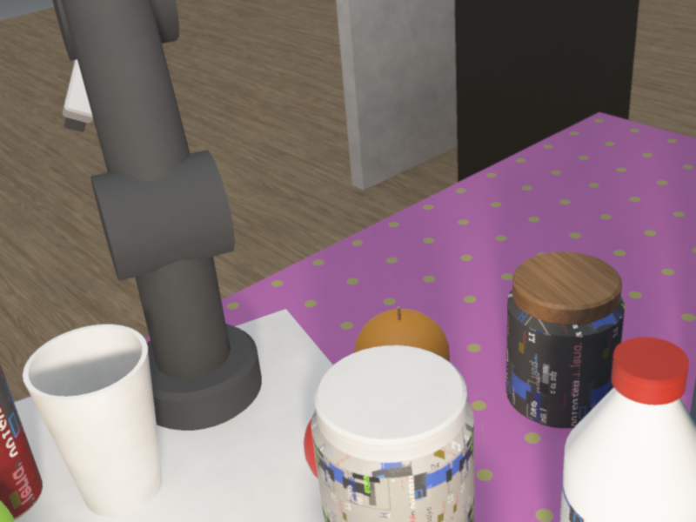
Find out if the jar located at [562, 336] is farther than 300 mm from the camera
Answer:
Yes.
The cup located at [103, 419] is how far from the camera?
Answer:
The cup located at [103, 419] sits about 511 mm away.
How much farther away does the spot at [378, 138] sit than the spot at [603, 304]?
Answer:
Depth difference is 1984 mm.
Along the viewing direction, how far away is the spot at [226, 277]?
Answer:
Roughly 2214 mm from the viewpoint.
